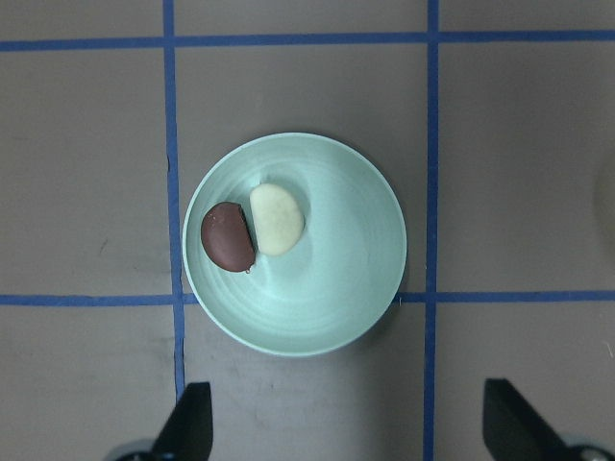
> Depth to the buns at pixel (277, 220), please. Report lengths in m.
Depth: 0.384 m.
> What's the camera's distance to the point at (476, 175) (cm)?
That's 41.4 cm.
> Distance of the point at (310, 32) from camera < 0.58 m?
yes
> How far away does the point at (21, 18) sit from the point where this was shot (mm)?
Maybe 412 mm.
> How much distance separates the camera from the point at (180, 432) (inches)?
Depth: 4.5 in.
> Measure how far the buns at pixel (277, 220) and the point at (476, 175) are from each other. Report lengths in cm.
That's roughly 19.0 cm.
